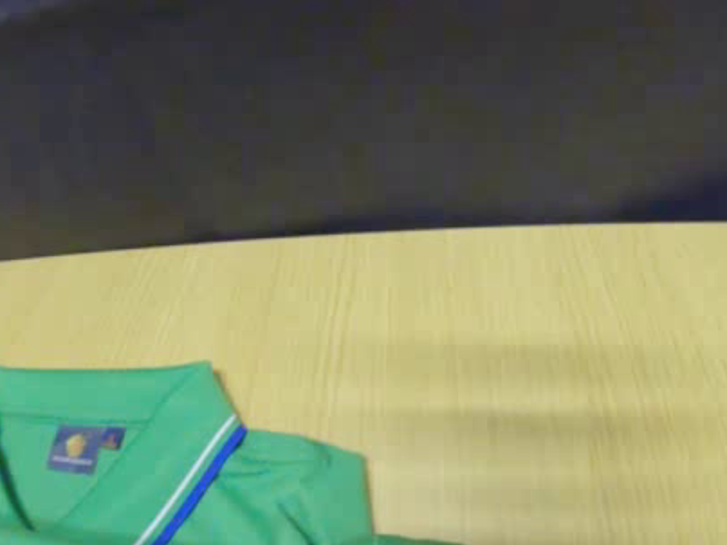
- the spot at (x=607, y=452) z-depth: 21.6 cm
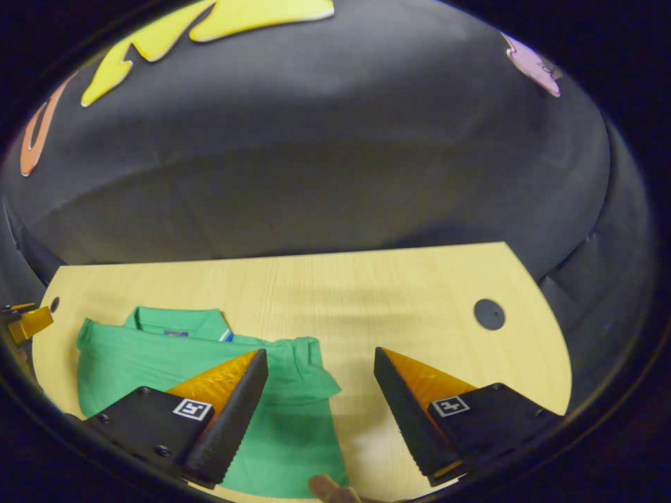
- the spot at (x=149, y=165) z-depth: 17.5 cm
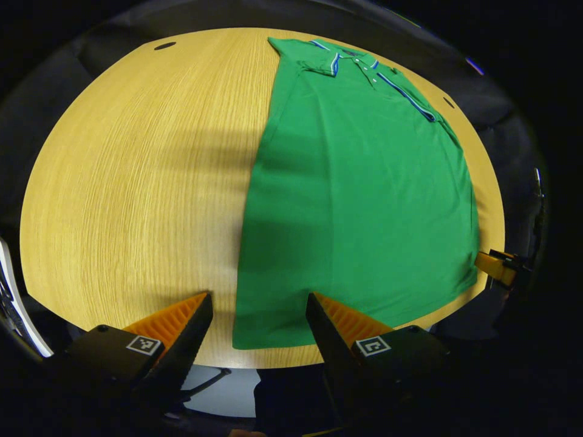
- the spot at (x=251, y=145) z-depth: 16.6 cm
